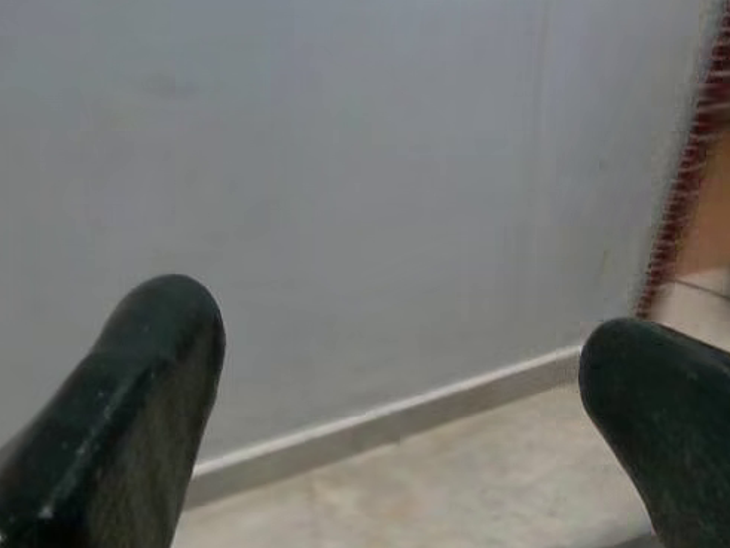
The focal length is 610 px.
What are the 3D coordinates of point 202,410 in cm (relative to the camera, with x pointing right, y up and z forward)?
(-2.5, -2.1, 9.2)

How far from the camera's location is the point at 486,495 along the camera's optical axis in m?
0.989

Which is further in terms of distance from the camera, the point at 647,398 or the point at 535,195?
the point at 535,195

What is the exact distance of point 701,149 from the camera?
0.986 m

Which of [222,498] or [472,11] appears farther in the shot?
[222,498]

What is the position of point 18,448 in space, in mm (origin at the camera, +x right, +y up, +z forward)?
(-35, -17, 60)

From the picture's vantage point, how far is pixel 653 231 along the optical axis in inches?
42.26

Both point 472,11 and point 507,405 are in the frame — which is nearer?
point 472,11

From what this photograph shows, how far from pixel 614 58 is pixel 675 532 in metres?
0.917

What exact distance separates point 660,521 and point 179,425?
0.222ft

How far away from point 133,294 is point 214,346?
0.049 feet

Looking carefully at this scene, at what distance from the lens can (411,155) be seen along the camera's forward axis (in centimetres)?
82.4

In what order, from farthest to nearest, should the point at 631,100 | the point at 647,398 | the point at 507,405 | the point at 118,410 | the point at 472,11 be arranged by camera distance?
the point at 507,405 → the point at 631,100 → the point at 472,11 → the point at 647,398 → the point at 118,410

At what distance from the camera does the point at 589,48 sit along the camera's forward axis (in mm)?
847

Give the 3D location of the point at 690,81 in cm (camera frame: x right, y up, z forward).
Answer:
(50.3, 29.7, 93.5)

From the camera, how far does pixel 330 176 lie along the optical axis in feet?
2.618

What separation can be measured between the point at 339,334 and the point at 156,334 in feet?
2.766

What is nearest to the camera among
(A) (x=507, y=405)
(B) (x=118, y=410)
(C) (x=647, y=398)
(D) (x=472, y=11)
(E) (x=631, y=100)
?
(B) (x=118, y=410)

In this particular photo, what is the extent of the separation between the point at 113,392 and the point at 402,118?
2.519 feet

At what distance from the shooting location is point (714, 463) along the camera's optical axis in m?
0.070

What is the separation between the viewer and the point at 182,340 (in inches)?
3.22

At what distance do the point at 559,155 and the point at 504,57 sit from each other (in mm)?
183

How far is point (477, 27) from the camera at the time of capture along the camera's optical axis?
78.2 cm
